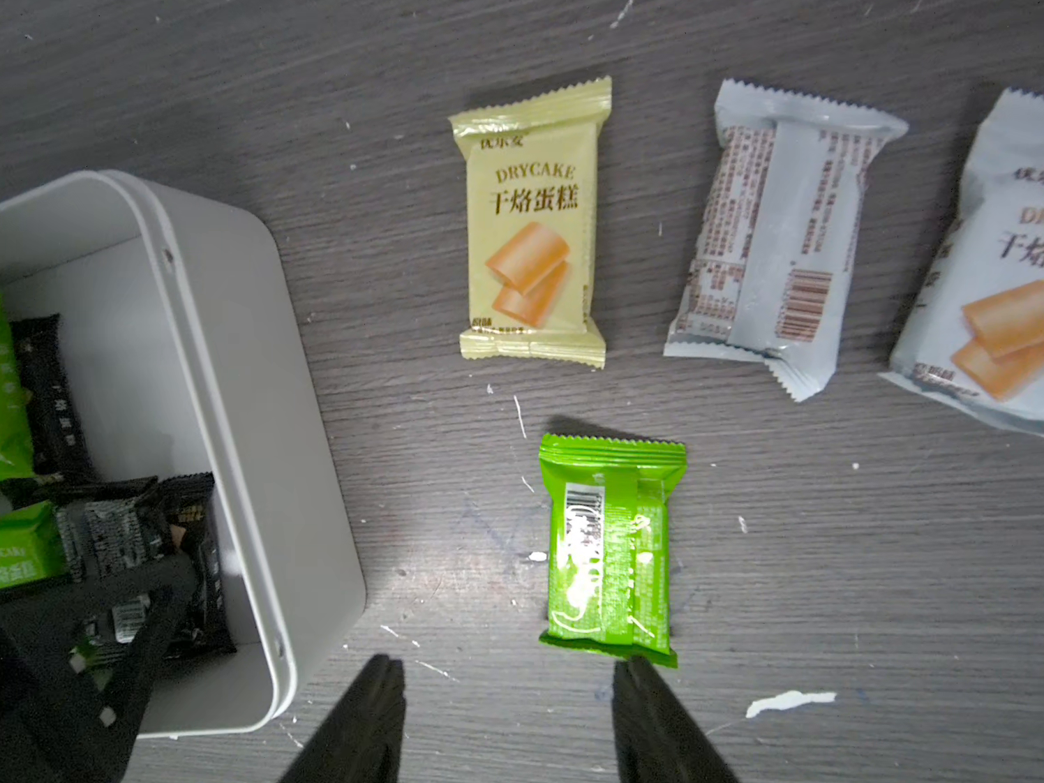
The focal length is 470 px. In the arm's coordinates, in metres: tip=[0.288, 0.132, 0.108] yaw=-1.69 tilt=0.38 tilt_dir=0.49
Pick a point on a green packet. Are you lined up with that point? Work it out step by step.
Green packet: at (613, 482)
Where the gripper would land: (576, 515)
Offset right in the image ~ 0.013 m
Offset up in the image ~ 0.012 m
Image right, in the arm's axes = (cos(yaw), sin(yaw)) = (cos(-1.69), sin(-1.69)) = (-0.119, -0.993)
Image up, in the arm's axes = (-sin(yaw), cos(yaw)) = (0.993, -0.119)
Move = offset right * image right + offset up * image up = 0.013 * (-0.119, -0.993) + 0.012 * (0.993, -0.119) = (0.010, -0.014) m
Target = tip + move = (0.288, 0.132) + (0.010, -0.014) = (0.298, 0.118) m
Distance to move = sqrt(0.010**2 + (-0.014)**2) = 0.017 m
Lined up (within 0.02 m)? 0.017 < 0.02, so yes
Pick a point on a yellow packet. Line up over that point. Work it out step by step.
Yellow packet: at (529, 145)
Where the gripper would land: (576, 515)
Offset right in the image ~ -0.019 m
Offset up in the image ~ 0.123 m
Image right, in the arm's axes = (cos(yaw), sin(yaw)) = (cos(-1.69), sin(-1.69)) = (-0.119, -0.993)
Image up, in the arm's axes = (-sin(yaw), cos(yaw)) = (0.993, -0.119)
Move = offset right * image right + offset up * image up = -0.019 * (-0.119, -0.993) + 0.123 * (0.993, -0.119) = (0.124, 0.004) m
Target = tip + move = (0.288, 0.132) + (0.124, 0.004) = (0.412, 0.136) m
Distance to move = sqrt(0.124**2 + 0.004**2) = 0.124 m
Lined up before the move (within 0.02 m)? 0.124 >= 0.02, so no
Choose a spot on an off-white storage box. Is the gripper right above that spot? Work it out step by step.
Off-white storage box: at (212, 322)
Where the gripper would land: (576, 515)
Offset right in the image ~ -0.117 m
Offset up in the image ~ 0.067 m
Image right, in the arm's axes = (cos(yaw), sin(yaw)) = (cos(-1.69), sin(-1.69)) = (-0.119, -0.993)
Image up, in the arm's axes = (-sin(yaw), cos(yaw)) = (0.993, -0.119)
Move = offset right * image right + offset up * image up = -0.117 * (-0.119, -0.993) + 0.067 * (0.993, -0.119) = (0.080, 0.108) m
Target = tip + move = (0.288, 0.132) + (0.080, 0.108) = (0.368, 0.240) m
Distance to move = sqrt(0.080**2 + 0.108**2) = 0.134 m
Lined up (within 0.02 m)? 0.134 >= 0.02, so no
